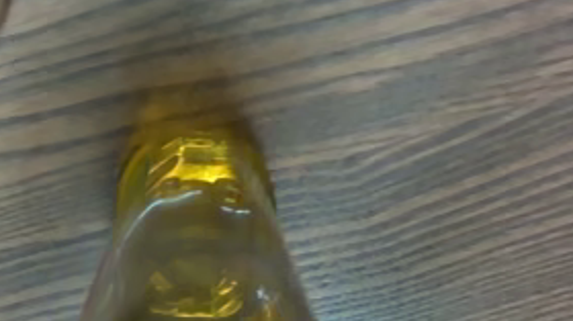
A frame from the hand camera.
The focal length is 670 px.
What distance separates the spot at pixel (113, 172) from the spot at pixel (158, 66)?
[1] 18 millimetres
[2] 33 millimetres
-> 2
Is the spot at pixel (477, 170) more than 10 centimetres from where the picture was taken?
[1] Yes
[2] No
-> 1
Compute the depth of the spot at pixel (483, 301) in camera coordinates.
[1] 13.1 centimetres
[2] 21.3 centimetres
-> 2
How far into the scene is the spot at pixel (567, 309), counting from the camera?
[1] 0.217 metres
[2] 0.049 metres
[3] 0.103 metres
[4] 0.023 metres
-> 1
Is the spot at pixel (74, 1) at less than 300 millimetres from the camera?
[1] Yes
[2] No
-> 1
